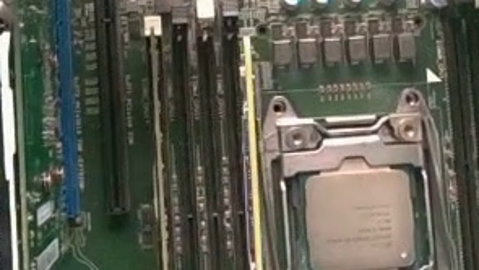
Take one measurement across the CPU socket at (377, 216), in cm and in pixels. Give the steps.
Physical span ≈ 7.3 cm
Opposite edges: (269, 223), (447, 212)
Span in the image = sqrt((447 - 269)^2 + (223 - 212)^2) = 178 px
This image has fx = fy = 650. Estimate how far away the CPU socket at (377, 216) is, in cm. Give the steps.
Distance from the camera = focal length * physical span / span in the image = 650 * 7.3 / 178 = 26.7 cm
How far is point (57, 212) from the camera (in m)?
0.228
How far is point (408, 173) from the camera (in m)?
0.263
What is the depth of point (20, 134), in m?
0.189
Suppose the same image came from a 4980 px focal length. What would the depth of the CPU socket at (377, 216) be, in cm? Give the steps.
Distance from the camera = focal length * physical span / span in the image = 4980 * 7.3 / 178 = 204.2 cm
